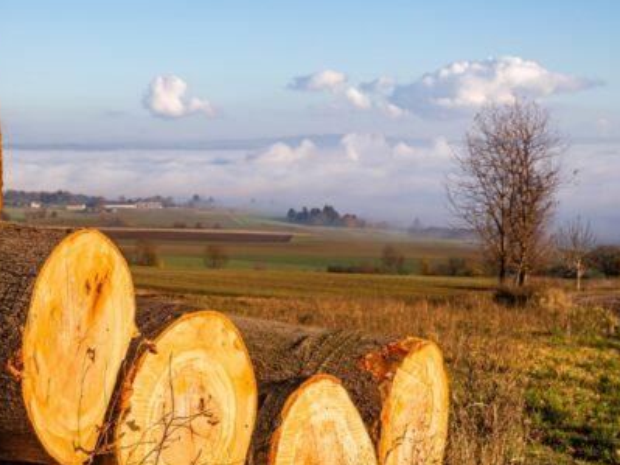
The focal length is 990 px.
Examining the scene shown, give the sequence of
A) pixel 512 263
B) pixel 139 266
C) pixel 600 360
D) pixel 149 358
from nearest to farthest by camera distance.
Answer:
pixel 149 358 < pixel 600 360 < pixel 512 263 < pixel 139 266

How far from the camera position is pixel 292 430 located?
5.53 m

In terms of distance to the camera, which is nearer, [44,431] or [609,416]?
[44,431]

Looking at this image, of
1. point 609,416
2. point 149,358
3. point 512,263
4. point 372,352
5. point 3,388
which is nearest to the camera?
point 3,388

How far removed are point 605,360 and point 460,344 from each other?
7.32 metres

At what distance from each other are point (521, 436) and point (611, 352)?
11603 millimetres

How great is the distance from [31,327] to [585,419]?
8.63 meters

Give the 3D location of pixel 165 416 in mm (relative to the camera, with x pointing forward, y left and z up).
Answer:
(4729, 693, -879)

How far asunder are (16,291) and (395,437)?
340cm

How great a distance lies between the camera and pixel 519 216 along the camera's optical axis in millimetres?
38590

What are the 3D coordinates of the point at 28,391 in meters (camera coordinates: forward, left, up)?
(3.93, 1.12, -0.63)

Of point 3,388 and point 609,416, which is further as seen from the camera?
point 609,416

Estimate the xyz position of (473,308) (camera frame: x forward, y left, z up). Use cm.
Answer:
(2491, -410, -191)

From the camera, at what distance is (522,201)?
3884 cm

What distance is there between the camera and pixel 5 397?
384 centimetres

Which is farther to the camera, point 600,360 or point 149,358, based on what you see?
point 600,360

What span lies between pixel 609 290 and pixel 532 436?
4742 cm

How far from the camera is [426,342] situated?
7.18m

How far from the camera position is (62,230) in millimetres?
4356

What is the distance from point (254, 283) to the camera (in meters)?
47.3

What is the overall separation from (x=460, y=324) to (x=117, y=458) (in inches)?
522

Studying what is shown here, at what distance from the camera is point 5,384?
12.6 ft

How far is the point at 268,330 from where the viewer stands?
6.60 meters
